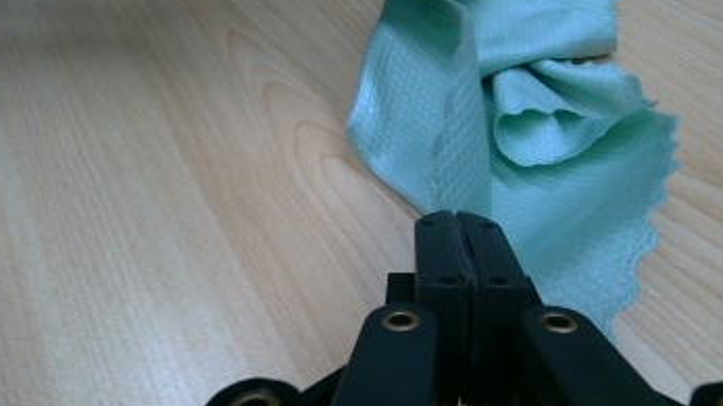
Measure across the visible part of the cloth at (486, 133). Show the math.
True size ≈ 12.1 cm
Endpoints: (355, 103), (668, 175)
Size in pixels = √((668 - 355)² + (175 - 103)²) = 321 px
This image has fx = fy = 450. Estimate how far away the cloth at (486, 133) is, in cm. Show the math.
Depth = focal length · true size / size in pixels = 450 · 12.1 / 321 = 17.0 cm
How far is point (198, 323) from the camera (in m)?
0.14
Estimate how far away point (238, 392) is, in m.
0.06
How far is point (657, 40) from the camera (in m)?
0.22
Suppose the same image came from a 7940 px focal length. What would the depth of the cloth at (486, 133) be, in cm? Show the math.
Depth = focal length · true size / size in pixels = 7940 · 12.1 / 321 = 299.3 cm
